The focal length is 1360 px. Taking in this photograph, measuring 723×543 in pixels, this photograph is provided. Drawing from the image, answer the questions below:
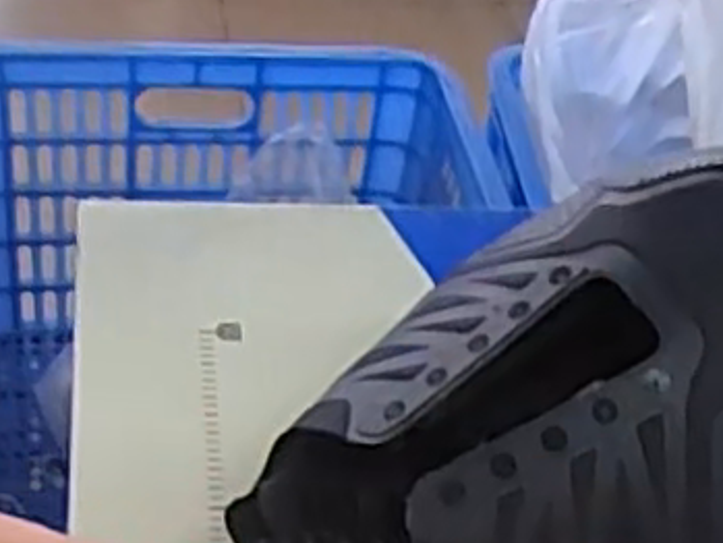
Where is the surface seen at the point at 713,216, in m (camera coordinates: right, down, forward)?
(0.118, -0.018, 0.462)

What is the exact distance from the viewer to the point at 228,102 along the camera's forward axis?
110.5 cm

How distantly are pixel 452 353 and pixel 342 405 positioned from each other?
4.3cm

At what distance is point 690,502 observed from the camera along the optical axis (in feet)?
1.45

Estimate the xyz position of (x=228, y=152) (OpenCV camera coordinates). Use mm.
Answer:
(-110, -98, 1136)

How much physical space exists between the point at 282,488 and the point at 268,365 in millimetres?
120

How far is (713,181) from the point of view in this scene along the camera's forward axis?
46.3cm

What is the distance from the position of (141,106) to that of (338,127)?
0.16m

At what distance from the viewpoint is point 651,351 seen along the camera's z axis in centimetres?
44.4

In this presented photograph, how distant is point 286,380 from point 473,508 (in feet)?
0.54

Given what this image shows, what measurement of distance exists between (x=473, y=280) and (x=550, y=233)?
0.03 m

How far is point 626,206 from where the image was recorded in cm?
48.3

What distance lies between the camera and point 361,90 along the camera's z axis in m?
1.12

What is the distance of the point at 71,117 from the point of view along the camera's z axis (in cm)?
109.2

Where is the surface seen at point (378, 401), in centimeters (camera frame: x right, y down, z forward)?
(0.6, 4.5, 47.0)

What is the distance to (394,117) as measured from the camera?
3.773 feet

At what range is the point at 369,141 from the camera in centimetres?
115.8
